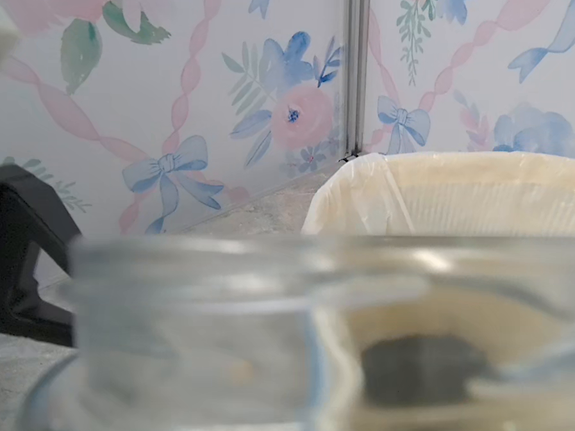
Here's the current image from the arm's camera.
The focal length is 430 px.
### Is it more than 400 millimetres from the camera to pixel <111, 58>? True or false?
True

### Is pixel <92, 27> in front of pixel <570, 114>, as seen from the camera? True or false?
False

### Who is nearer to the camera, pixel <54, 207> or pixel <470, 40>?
Pixel <54, 207>

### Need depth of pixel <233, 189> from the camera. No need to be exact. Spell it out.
Eight hundred eighty-six millimetres

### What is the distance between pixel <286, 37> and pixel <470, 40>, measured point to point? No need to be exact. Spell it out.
Three hundred twelve millimetres

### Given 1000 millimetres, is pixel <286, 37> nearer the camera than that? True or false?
True

